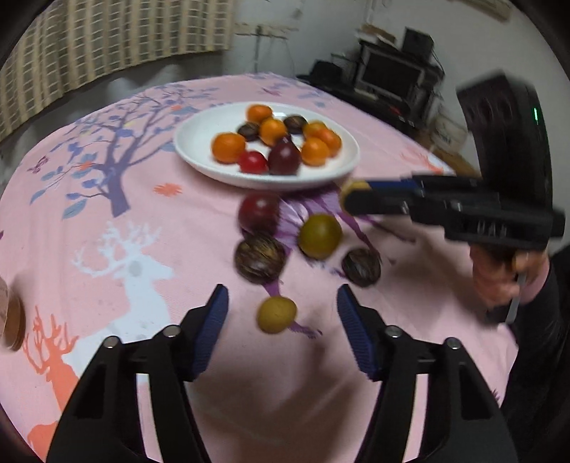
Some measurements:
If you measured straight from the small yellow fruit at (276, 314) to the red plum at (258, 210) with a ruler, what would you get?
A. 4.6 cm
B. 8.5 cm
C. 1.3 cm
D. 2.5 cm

B

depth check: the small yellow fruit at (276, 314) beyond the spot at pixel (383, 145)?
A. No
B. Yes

A

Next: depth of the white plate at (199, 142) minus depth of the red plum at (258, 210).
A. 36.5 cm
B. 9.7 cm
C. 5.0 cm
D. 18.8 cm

B

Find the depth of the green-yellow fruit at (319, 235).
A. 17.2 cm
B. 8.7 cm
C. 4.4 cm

A

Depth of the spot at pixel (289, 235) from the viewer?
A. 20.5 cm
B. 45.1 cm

A

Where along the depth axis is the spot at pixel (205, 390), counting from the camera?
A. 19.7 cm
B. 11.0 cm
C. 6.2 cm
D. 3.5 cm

B

